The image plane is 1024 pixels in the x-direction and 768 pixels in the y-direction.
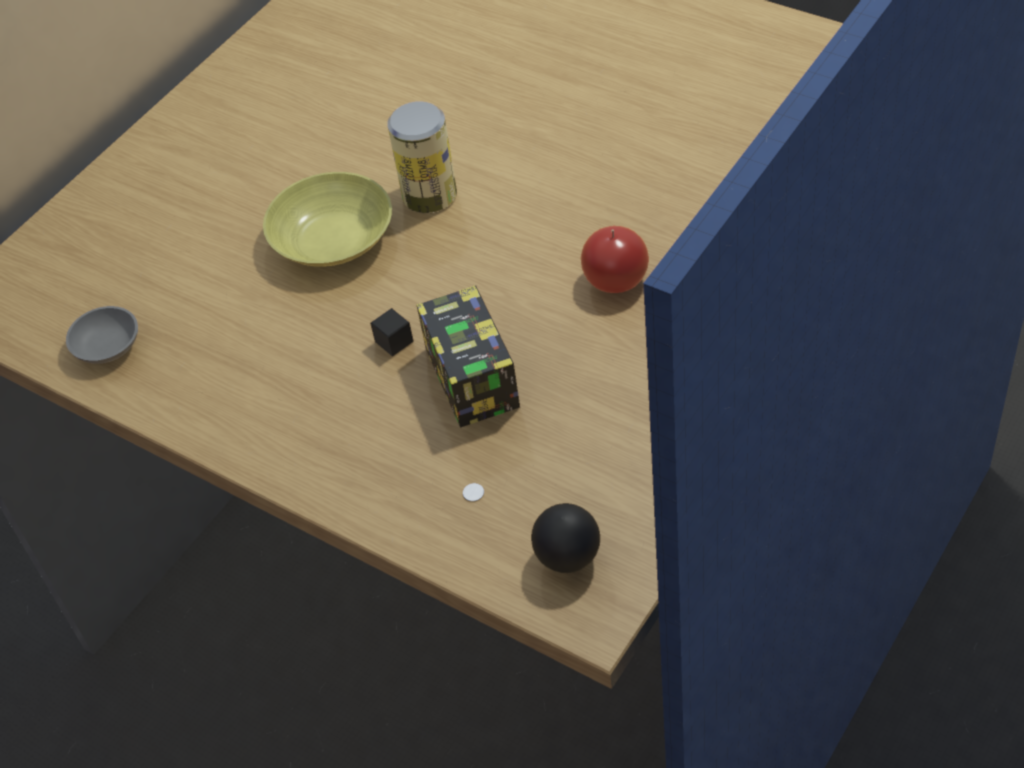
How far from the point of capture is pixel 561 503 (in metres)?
1.511

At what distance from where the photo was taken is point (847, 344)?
1.410 m

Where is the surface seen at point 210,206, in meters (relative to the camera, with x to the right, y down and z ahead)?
(-0.365, -0.215, 1.908)

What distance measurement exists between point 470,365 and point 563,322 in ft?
0.544

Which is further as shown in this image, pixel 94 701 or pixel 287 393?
pixel 94 701

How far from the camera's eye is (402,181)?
6.019 feet

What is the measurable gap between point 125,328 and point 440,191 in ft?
1.290

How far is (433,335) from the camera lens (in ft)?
5.378

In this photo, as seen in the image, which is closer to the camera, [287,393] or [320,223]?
[287,393]

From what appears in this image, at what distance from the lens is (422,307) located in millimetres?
1666

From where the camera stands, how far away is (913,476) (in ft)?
6.358

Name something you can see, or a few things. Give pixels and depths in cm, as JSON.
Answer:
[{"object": "ball", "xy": [565, 538], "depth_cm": 147.5}, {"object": "bowl", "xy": [102, 334], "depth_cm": 178.2}]

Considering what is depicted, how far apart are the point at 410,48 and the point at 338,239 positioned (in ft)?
1.176

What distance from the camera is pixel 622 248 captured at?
1.703 meters

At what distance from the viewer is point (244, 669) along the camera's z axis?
237.9 cm

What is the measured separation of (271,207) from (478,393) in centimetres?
39.8

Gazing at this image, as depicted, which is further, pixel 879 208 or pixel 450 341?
pixel 450 341

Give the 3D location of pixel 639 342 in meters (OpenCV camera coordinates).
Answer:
(0.138, -0.045, 1.702)
